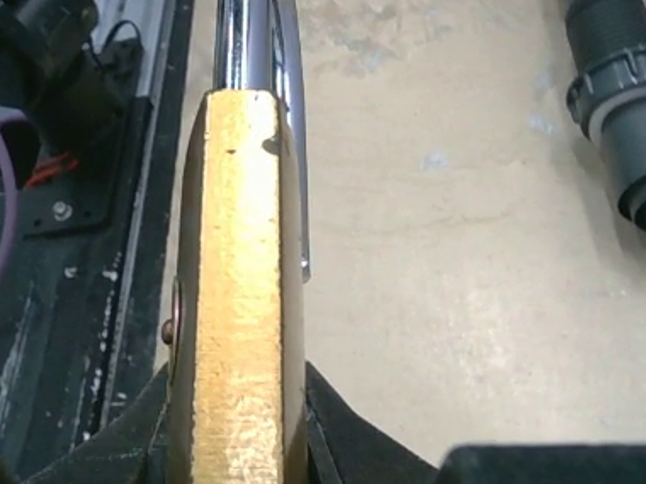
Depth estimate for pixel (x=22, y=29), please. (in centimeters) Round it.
44 cm
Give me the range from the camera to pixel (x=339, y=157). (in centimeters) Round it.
50 cm
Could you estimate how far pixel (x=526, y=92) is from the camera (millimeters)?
491 mm
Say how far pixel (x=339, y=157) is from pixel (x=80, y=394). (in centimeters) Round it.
23 cm
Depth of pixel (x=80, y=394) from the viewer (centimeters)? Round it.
44 cm
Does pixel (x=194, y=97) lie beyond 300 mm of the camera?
Yes
